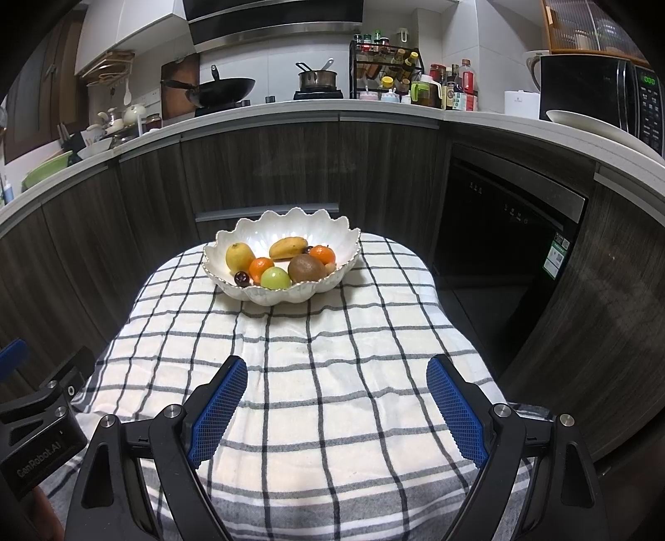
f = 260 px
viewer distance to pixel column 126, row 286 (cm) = 89
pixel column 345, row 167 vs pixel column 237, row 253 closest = pixel column 237, row 253
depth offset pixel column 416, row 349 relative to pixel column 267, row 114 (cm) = -38
